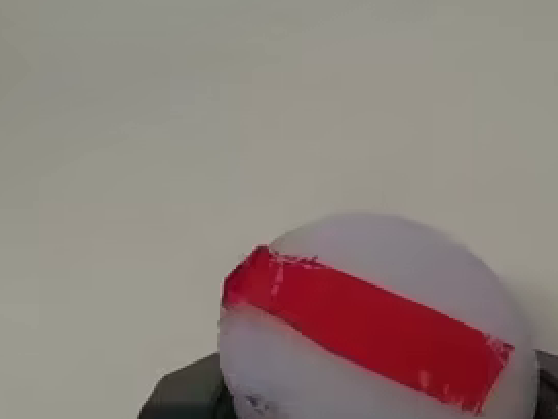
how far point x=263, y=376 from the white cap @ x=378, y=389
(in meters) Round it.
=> 0.01 meters
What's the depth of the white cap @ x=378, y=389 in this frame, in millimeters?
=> 73 millimeters
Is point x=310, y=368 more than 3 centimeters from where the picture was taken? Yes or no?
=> Yes
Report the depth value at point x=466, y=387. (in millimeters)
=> 73 millimeters
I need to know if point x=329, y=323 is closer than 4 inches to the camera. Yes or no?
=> Yes
